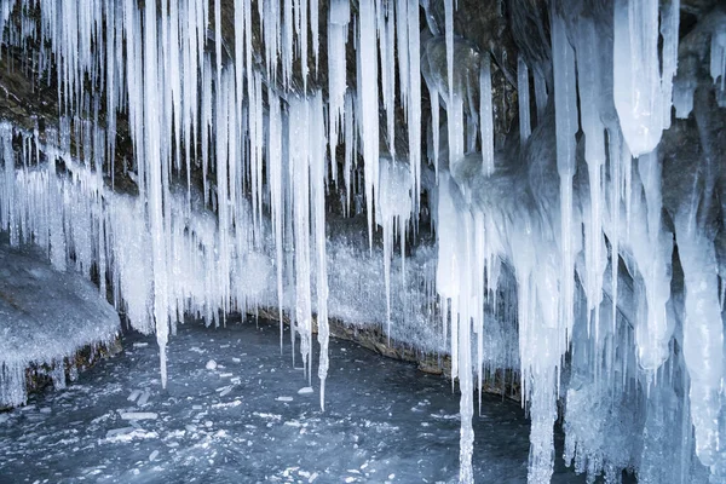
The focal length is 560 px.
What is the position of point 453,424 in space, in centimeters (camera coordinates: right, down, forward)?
(104, 209, 647)

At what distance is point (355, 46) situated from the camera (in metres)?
5.00

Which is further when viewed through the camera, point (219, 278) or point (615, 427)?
point (219, 278)

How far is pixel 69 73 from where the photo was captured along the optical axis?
6.71 metres

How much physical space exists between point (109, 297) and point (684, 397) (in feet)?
32.7

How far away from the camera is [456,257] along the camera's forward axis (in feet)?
16.1

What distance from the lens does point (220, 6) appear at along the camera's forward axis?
17.3ft

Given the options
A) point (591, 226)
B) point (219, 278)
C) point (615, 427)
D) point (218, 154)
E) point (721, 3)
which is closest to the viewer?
point (721, 3)

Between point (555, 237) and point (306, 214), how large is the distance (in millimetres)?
2821

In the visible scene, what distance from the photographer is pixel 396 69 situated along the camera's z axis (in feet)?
17.2

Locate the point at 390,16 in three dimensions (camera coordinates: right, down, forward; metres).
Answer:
(0.21, -1.72, 4.30)

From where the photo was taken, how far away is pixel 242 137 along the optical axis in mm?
7656

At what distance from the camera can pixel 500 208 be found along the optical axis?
4.23 meters

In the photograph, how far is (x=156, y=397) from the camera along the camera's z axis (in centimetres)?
718

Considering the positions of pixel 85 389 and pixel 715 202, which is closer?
pixel 715 202

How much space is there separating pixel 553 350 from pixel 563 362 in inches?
68.6

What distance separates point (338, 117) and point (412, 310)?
3.37 metres

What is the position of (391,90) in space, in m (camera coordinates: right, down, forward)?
(0.23, -1.22, 4.54)

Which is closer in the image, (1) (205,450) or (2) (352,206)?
(1) (205,450)

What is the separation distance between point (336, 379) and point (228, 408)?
1691mm

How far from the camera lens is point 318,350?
31.0 ft

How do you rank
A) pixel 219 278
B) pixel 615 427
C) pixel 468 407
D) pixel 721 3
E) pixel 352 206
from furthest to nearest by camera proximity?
pixel 219 278 → pixel 352 206 → pixel 615 427 → pixel 468 407 → pixel 721 3

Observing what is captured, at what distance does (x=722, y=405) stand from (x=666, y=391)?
2.85 ft
